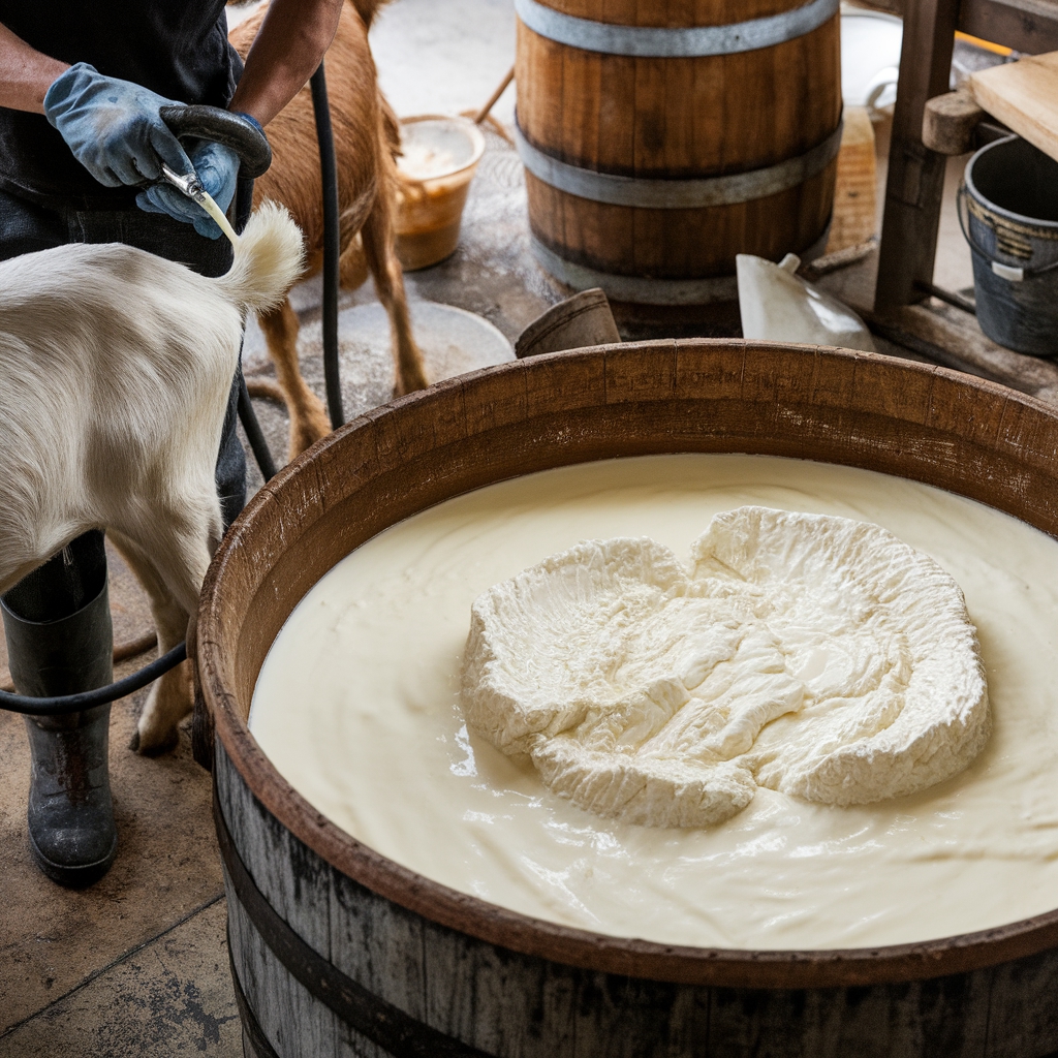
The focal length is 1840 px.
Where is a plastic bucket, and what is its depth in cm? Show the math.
Pixel: (434, 185)
Edges: (419, 268), (445, 118)
Apparent size = sqrt((445 - 419)^2 + (268 - 118)^2) = 152 px
Actual size ≈ 31.5 cm
Distance from the camera = focal length * actual size / apparent size = 1840 * 31.5 / 152 = 381.3 cm
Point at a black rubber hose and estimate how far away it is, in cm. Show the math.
Pixel: (331, 250)
Edges: (320, 62), (337, 428)
Apparent size = sqrt((337 - 320)^2 + (428 - 62)^2) = 366 px
Actual size ≈ 54.7 cm
Distance from the camera = focal length * actual size / apparent size = 1840 * 54.7 / 366 = 275.0 cm
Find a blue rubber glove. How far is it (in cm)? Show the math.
Pixel: (114, 127)
Edges: (52, 82), (183, 174)
Apparent size = sqrt((183 - 52)^2 + (174 - 82)^2) = 160 px
Actual size ≈ 18.8 cm
Distance from the camera = focal length * actual size / apparent size = 1840 * 18.8 / 160 = 216.2 cm
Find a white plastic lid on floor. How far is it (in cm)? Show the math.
Pixel: (431, 333)
Edges: (302, 360), (504, 339)
Apparent size = sqrt((504 - 302)^2 + (360 - 339)^2) = 203 px
Actual size ≈ 39.5 cm
Distance from the camera = focal length * actual size / apparent size = 1840 * 39.5 / 203 = 358.0 cm
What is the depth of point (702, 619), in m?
2.157
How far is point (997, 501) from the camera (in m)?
2.308
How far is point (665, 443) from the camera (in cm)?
241.8
